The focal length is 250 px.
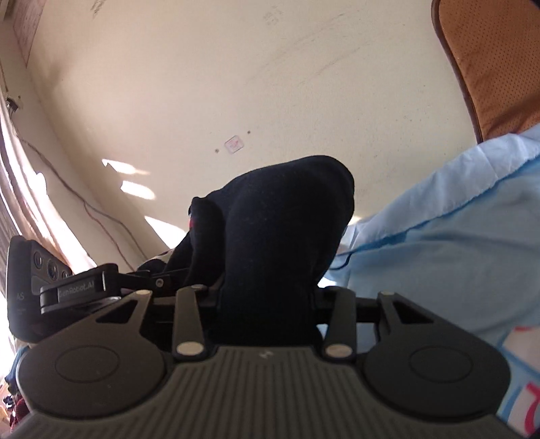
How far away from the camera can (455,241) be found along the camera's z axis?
0.193 metres

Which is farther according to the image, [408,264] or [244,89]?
[244,89]

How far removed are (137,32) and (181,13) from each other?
0.113 meters

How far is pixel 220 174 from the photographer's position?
417 mm

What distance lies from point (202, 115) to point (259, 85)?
11.4cm

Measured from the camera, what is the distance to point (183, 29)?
291 millimetres

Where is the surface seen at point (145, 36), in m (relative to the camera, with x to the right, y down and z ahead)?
(-0.215, -0.328, 0.317)

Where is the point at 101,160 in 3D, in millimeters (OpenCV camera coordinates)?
(-443, -161, 552)

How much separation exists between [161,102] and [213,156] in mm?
146

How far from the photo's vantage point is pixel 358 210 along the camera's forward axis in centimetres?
34.5

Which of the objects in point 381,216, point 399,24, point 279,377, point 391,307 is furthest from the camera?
point 381,216

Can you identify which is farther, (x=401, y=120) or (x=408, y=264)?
(x=401, y=120)

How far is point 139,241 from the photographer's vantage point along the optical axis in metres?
0.669

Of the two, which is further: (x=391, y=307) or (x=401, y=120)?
(x=401, y=120)

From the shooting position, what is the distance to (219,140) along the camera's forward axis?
381mm

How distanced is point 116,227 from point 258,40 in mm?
682

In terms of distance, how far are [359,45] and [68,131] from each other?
2.654ft

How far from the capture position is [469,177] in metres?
0.210

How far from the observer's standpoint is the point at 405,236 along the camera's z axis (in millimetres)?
246

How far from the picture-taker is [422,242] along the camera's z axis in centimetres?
22.3

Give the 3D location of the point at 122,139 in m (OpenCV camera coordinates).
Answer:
(-0.327, -0.183, 0.477)

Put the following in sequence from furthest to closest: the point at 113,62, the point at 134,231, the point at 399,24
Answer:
the point at 134,231
the point at 113,62
the point at 399,24

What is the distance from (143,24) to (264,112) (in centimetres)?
29.9
